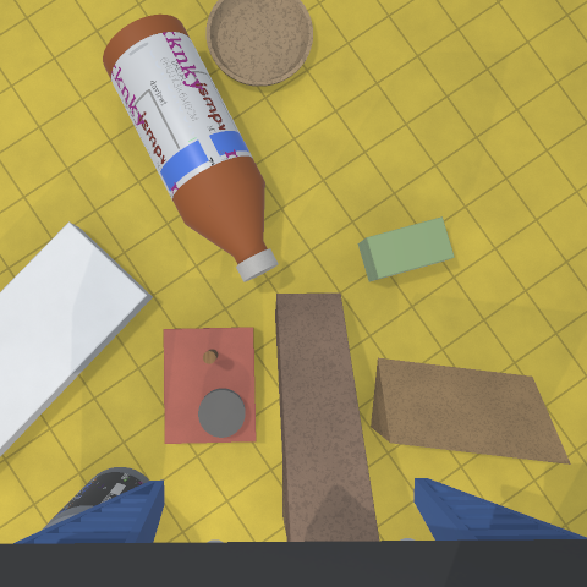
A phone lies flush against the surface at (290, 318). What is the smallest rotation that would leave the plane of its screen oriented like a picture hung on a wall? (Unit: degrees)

55 degrees

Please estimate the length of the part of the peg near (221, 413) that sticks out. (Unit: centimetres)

1.2 cm

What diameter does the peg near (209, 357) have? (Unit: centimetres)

0.9 cm

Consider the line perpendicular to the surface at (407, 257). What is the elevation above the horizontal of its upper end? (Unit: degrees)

90 degrees

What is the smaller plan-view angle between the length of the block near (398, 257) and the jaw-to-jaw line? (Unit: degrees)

15 degrees

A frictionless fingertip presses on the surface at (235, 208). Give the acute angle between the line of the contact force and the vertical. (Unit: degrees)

30 degrees

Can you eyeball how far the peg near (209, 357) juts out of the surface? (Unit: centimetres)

3.3 cm

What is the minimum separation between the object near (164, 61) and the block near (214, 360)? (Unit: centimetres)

3.6 cm

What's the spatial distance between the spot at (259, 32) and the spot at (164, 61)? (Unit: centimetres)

11.5 cm

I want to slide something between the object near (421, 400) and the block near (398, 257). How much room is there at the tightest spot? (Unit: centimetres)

6.4 cm

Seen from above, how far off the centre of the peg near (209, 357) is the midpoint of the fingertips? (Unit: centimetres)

4.5 cm

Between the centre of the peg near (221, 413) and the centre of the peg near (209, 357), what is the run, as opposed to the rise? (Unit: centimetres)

4.4 cm

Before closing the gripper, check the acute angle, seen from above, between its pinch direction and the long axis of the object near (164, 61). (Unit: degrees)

63 degrees

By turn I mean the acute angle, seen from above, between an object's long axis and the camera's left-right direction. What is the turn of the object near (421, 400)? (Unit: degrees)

7 degrees

